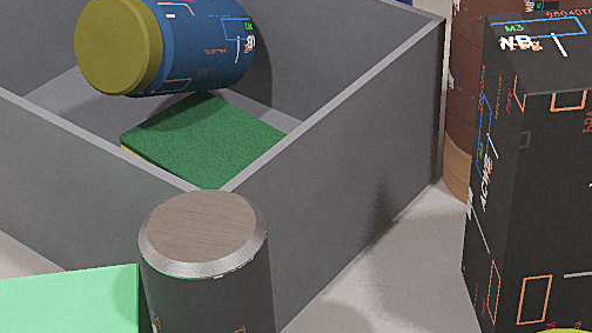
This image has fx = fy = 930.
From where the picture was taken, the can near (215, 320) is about 38.8 cm away.
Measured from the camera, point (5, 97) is 49.3 cm away.
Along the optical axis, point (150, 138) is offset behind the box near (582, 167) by 18.6 cm.
